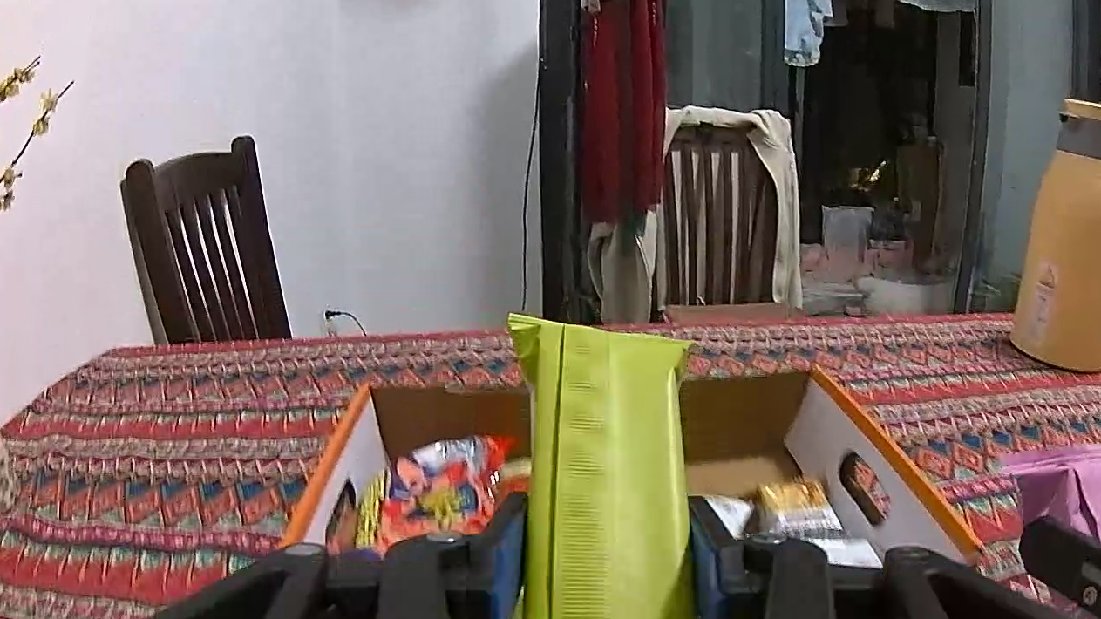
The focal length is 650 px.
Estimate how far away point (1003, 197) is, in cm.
219.7
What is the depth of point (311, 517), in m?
0.297
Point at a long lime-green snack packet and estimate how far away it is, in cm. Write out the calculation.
Position in the image: (606, 509)
Edges: (529, 503), (687, 500)
Apparent span = sqrt((687 - 529)^2 + (503 - 500)^2) = 158 px
Real span ≈ 3.4 cm
Depth = focal length * real span / apparent span = 650 * 3.4 / 158 = 14.0 cm
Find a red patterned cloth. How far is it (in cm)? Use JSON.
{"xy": [183, 413], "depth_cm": 52.2}
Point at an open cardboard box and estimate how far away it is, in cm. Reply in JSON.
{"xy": [880, 474], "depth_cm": 35.6}
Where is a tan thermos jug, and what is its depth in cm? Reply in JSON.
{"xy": [1072, 248], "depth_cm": 58.7}
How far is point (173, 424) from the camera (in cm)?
50.2
